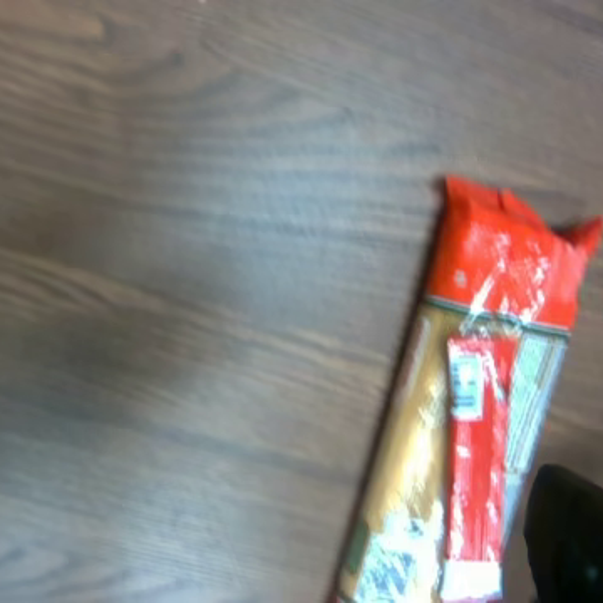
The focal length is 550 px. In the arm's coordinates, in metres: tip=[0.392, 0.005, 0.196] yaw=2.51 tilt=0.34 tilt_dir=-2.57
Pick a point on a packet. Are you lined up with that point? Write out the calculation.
Packet: at (510, 265)
Going straight down, the gripper lands at: (183, 313)
Error right in the image ≈ 0.165 m
Error up in the image ≈ 0.028 m
Image right, in the arm's axes = (cos(yaw), sin(yaw)) = (cos(2.51), sin(2.51)) = (-0.807, 0.590)
Image up, in the arm's axes = (-sin(yaw), cos(yaw)) = (-0.590, -0.807)
Move = error right * image right + error up * image up = 0.165 * (-0.807, 0.590) + 0.028 * (-0.590, -0.807) = (-0.150, 0.075) m
Goal = tip + move = (0.392, 0.005) + (-0.150, 0.075) = (0.242, 0.080) m
Distance to move = sqrt((-0.150)^2 + 0.075^2) = 0.168 m
Lined up (within 0.02 m)? 0.168 >= 0.02, so no
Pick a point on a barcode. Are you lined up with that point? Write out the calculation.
Barcode: at (466, 362)
Going straight down, the gripper lands at: (183, 313)
Error right in the image ≈ 0.144 m
Error up in the image ≈ -0.022 m
Image right, in the arm's axes = (cos(yaw), sin(yaw)) = (cos(2.51), sin(2.51)) = (-0.807, 0.590)
Image up, in the arm's axes = (-sin(yaw), cos(yaw)) = (-0.590, -0.807)
Move = error right * image right + error up * image up = 0.144 * (-0.807, 0.590) + (-0.022) * (-0.590, -0.807) = (-0.103, 0.103) m
Goal = tip + move = (0.392, 0.005) + (-0.103, 0.103) = (0.289, 0.108) m
Distance to move = sqrt((-0.103)^2 + 0.103^2) = 0.146 m
Lined up (within 0.02 m)? 0.146 >= 0.02, so no
